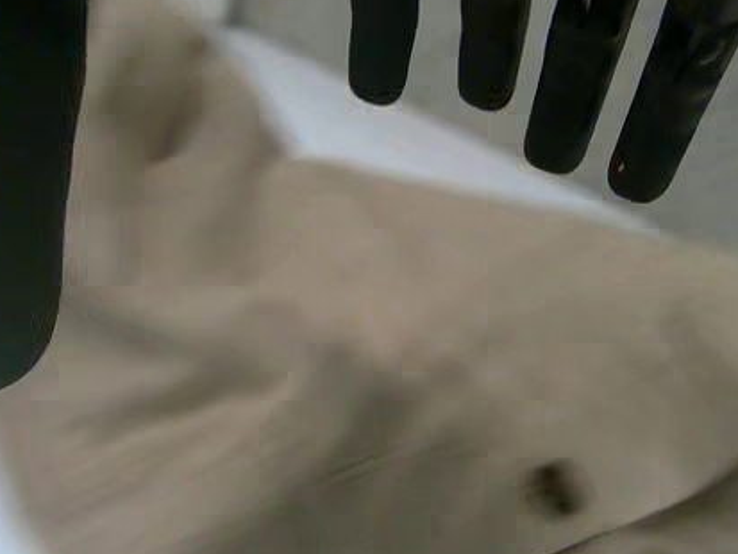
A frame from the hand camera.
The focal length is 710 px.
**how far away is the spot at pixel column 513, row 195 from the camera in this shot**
I'd say 697 millimetres.

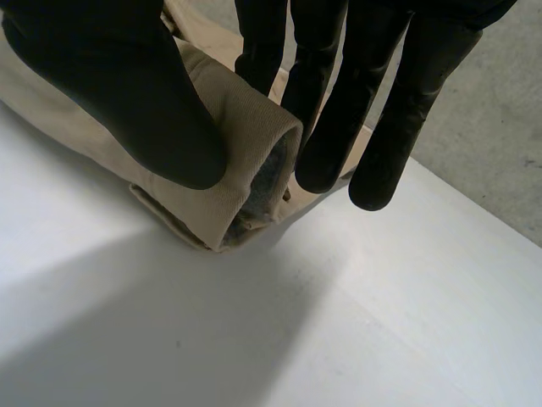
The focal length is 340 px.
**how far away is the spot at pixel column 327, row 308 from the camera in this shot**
I'd say 178 millimetres.

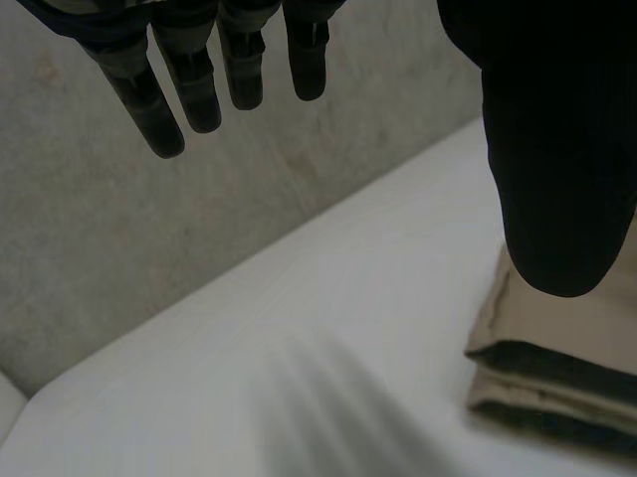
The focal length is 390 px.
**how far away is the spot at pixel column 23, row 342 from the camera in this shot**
I'd say 630 millimetres.

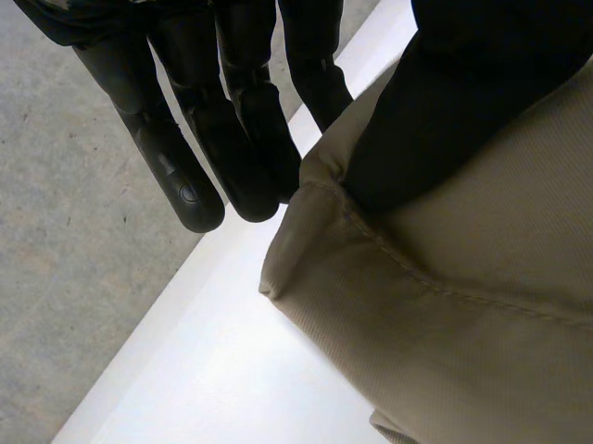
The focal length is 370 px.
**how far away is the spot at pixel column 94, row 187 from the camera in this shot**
I'd say 499 millimetres.

